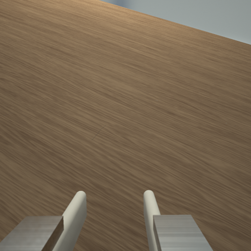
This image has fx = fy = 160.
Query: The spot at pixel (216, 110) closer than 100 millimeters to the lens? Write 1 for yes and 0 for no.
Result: 0
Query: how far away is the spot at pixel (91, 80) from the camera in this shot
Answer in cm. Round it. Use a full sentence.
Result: Seen from the camera, the spot at pixel (91, 80) lies at a depth of 27 centimeters.
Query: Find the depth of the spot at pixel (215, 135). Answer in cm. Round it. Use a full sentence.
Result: The distance from the camera to the spot at pixel (215, 135) is 22 centimeters.
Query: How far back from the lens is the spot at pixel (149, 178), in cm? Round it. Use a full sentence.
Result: The spot at pixel (149, 178) is at a depth of 16 centimeters.
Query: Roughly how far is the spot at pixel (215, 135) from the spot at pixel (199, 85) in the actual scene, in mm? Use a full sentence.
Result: Measured in 3D, the distance from the spot at pixel (215, 135) to the spot at pixel (199, 85) is 134 millimeters.
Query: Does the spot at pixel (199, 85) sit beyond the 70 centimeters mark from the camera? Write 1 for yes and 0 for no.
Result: 0
